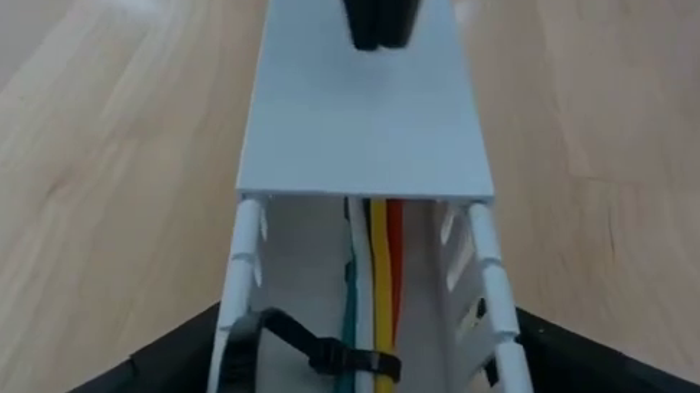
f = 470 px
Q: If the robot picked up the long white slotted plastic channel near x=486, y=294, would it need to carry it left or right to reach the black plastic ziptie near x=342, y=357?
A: Left
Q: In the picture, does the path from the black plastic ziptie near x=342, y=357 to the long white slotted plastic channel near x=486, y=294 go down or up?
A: Up
